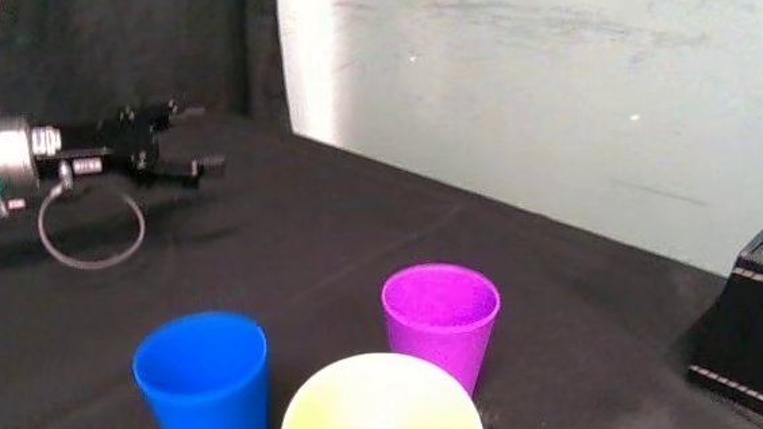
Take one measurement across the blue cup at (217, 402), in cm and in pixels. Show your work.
Actual size ≈ 5.5 cm
Edge pixels: (150, 405), (267, 401)
Apparent size = √((267 − 150)² + (405 − 401)²) = 117 px
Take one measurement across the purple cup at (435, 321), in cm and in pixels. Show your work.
Actual size ≈ 6.3 cm
Edge pixels: (384, 306), (489, 338)
Apparent size = √((489 − 384)² + (338 − 306)²) = 110 px
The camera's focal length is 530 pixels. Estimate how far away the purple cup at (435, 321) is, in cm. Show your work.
Depth = focal length × actual size / apparent size = 530 × 6.3 / 110 = 30.4 cm
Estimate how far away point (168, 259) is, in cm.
49.8
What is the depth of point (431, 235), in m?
0.52
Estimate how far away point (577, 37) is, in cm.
70.9
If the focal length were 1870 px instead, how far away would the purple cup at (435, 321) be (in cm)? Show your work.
Depth = focal length × actual size / apparent size = 1870 × 6.3 / 110 = 107.1 cm
